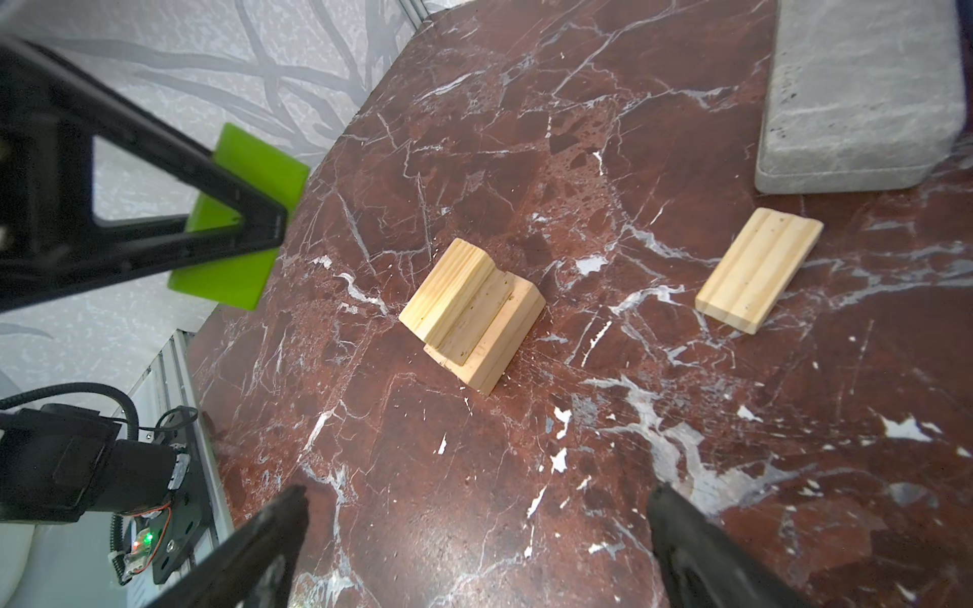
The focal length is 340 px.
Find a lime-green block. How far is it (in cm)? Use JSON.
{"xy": [231, 281], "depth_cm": 13.4}
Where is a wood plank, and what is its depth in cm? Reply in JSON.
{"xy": [772, 245], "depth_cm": 17.6}
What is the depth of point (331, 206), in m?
0.51
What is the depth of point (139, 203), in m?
0.53
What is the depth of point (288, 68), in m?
0.61
